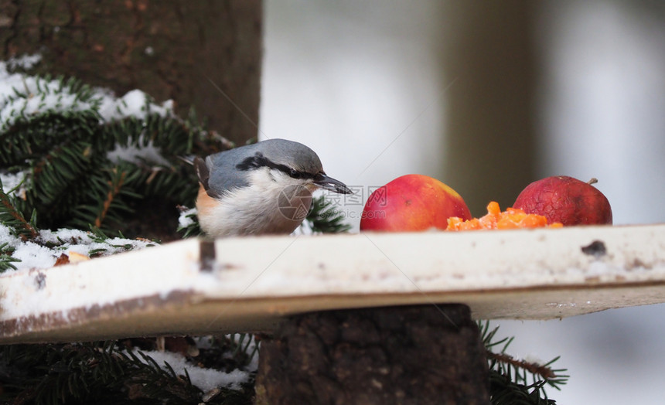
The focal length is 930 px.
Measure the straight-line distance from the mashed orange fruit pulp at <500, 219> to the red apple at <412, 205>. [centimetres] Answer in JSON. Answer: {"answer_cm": 4.3}
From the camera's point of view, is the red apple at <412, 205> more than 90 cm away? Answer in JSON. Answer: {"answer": false}
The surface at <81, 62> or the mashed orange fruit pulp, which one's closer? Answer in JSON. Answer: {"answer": "mashed orange fruit pulp"}
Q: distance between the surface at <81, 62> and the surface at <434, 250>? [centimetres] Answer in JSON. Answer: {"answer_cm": 32.7}
